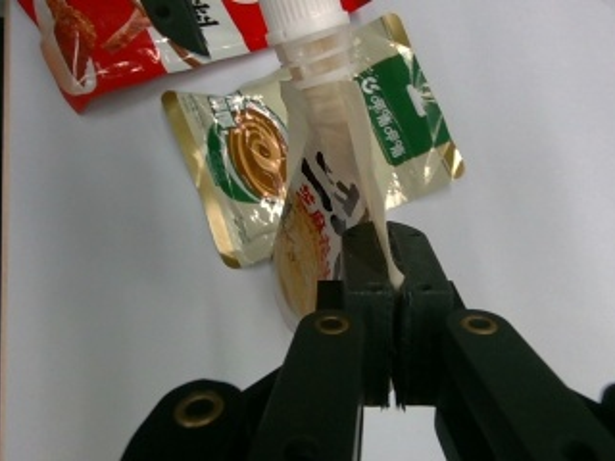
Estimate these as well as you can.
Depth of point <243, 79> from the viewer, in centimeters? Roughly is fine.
~30 centimeters
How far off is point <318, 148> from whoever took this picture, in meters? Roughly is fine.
~0.11 meters
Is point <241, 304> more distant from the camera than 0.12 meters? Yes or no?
yes
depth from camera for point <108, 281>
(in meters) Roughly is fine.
~0.26 meters
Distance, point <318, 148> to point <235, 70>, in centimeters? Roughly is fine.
~21 centimeters
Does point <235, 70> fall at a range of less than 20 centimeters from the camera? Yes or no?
no
